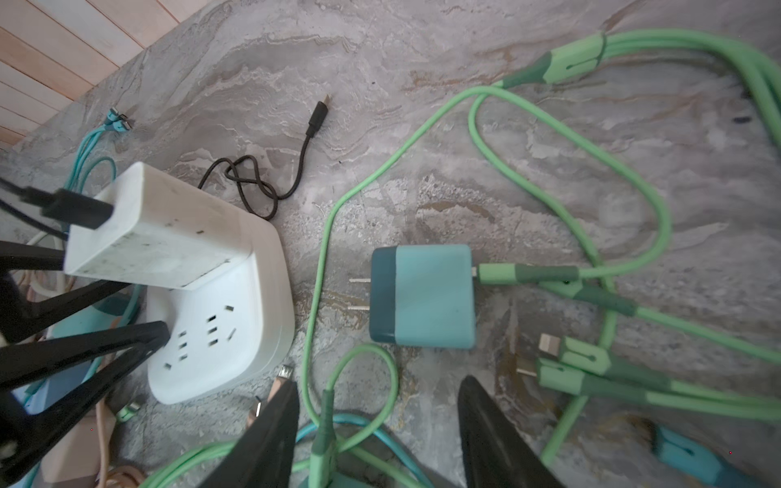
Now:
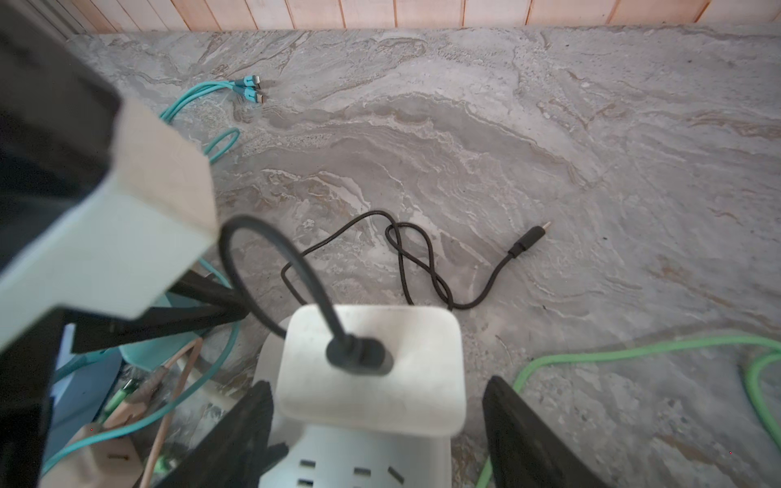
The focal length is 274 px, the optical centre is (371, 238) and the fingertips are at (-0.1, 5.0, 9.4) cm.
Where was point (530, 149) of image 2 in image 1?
[315, 43]
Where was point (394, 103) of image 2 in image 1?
[219, 68]
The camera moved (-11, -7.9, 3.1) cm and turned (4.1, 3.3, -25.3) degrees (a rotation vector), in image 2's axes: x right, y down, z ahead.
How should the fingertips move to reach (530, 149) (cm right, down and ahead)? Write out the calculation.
In image 1: (315, 43)
Lens distortion: small
Without the rotation = (315, 43) rotated by (-4.1, -3.3, 25.3) degrees = (383, 62)
Disparity in x = 383 - 530 = -147 px
Pixels from centre = 383 - 371 = 12 px
Depth = (focal length * move right - pixels from centre * move ahead) / disparity = (274 * (-11) - 12 * 3.1) / (-147) = (-3014 - 37.2) / (-147) = -3051.2 / (-147) = 20.8 cm
Right of the camera ≈ 12.2 cm
Down from the camera ≈ -6.3 cm
Offset = (right, down, depth) - fingertips = (12.2, -6.3, 20.8) - (-0.1, 5.0, 9.4) = (12.3, -11.3, 11.4) cm
Between the fingers? no
